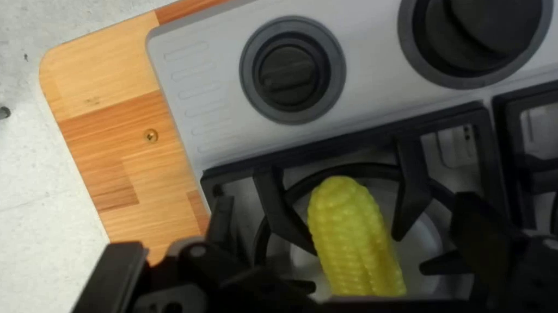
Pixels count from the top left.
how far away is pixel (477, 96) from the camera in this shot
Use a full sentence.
Pixel (477, 96) sits 178 mm from the camera.

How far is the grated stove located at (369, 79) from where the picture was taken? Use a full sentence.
The camera sees the grated stove located at (369, 79) at a depth of 183 mm.

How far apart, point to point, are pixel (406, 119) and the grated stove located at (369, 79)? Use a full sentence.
A string stretched from pixel (406, 119) to the grated stove located at (369, 79) would measure 25 mm.

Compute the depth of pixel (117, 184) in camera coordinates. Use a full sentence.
Pixel (117, 184) appears at a camera distance of 238 mm.

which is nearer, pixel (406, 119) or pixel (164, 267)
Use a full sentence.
Of pixel (406, 119) and pixel (164, 267), the one in front from the camera's view is pixel (164, 267).

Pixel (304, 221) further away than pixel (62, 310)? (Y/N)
N

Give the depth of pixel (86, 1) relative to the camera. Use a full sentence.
The picture puts pixel (86, 1) at a depth of 803 mm.

